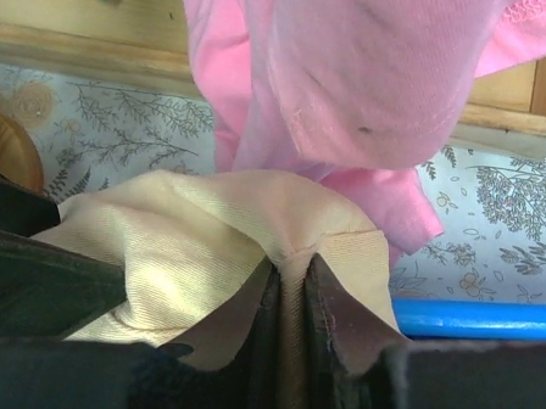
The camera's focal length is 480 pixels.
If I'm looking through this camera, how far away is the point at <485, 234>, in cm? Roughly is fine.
I'd say 36 cm.
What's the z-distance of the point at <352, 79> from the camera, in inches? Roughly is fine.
Depth: 4 in.
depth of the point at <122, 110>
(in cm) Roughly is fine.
41 cm.
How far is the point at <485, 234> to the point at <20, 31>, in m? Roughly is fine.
About 0.40 m, straight-line.
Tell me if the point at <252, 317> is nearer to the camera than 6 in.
Yes
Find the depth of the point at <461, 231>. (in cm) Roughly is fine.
Depth: 36 cm.
